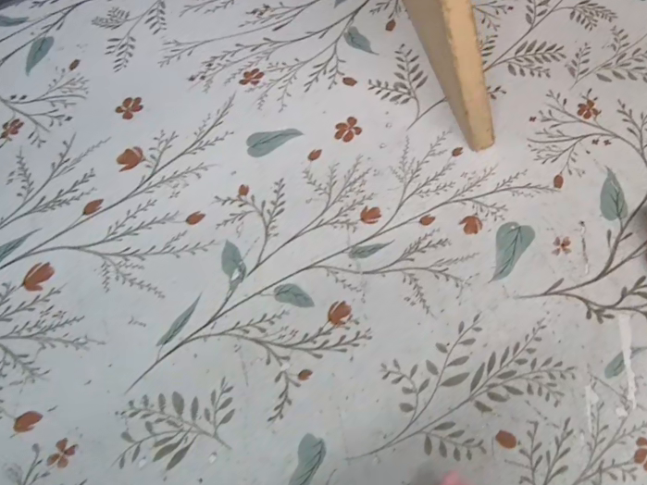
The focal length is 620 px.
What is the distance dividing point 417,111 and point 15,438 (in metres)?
0.239

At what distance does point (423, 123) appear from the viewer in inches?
14.50

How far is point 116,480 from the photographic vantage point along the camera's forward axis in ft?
1.077

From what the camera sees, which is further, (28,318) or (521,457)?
(28,318)

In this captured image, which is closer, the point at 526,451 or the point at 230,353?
the point at 526,451

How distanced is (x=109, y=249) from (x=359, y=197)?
133 millimetres

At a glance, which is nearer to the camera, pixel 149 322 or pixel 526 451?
pixel 526 451

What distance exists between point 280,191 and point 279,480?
14.4 cm

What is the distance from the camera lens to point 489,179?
1.098 ft

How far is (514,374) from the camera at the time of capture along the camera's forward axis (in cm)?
28.2

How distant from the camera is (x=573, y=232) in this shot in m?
0.303

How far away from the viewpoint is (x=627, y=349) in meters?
0.267

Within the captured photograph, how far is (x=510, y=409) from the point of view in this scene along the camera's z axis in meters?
0.275

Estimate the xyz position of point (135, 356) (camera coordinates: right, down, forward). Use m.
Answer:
(-0.082, 0.050, 0.357)

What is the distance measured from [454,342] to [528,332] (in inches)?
1.40

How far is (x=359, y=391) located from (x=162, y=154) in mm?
192

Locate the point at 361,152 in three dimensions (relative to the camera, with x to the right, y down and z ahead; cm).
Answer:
(2.3, -4.9, 37.3)

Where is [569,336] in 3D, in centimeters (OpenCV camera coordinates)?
(11.3, 4.3, 27.9)

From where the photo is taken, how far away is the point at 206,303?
35.8cm

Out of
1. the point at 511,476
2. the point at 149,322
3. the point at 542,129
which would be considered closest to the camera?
the point at 511,476

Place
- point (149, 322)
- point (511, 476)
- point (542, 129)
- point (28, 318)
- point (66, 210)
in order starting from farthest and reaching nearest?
point (66, 210)
point (28, 318)
point (149, 322)
point (542, 129)
point (511, 476)

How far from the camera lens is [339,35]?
16.76 inches

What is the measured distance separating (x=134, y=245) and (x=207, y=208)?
0.039 m
